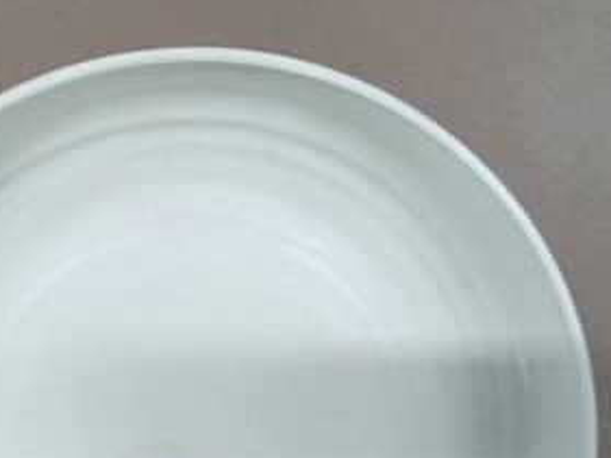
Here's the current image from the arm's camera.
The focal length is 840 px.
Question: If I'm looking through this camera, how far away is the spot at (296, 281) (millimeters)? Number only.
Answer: 218

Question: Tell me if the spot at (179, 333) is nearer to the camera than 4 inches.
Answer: no

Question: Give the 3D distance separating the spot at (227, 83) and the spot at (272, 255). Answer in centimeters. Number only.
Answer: 4.5

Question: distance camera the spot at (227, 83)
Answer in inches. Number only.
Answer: 7.9

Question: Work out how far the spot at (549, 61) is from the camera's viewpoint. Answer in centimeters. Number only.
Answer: 23.8

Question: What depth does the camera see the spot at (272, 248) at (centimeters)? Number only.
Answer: 21.6

